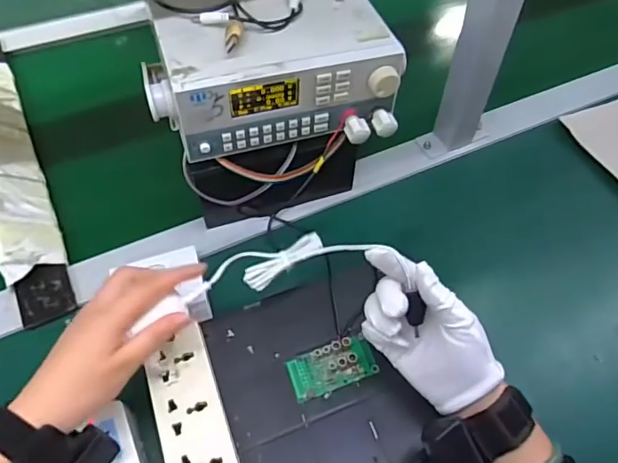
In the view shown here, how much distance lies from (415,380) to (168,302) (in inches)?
8.36

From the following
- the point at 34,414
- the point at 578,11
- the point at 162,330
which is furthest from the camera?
the point at 578,11

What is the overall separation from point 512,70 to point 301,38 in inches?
63.96

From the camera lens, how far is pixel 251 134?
0.49 m

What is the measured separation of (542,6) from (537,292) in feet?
4.66

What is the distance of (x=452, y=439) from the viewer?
15.27 inches

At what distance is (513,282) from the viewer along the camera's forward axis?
61.1cm

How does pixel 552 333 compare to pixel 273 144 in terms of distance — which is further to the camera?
pixel 552 333

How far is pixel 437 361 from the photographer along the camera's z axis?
410 millimetres

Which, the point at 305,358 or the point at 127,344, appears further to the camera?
the point at 305,358

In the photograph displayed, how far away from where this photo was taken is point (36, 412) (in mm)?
370

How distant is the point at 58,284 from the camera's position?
21.75 inches

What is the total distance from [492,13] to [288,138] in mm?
243

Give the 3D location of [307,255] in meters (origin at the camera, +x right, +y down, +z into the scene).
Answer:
(0.000, 0.021, 0.462)

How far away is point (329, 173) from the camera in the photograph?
59.4cm

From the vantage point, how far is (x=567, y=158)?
0.65 metres

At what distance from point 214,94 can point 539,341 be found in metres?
0.44

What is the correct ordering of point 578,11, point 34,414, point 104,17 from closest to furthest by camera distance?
point 34,414
point 104,17
point 578,11

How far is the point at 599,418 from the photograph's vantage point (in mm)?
531

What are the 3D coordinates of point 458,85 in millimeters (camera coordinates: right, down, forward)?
(179, -174, 588)

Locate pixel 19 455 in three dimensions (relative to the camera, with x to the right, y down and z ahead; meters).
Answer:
(-0.187, 0.144, 0.360)

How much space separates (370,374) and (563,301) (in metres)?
0.26

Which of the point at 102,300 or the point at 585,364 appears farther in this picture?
the point at 585,364
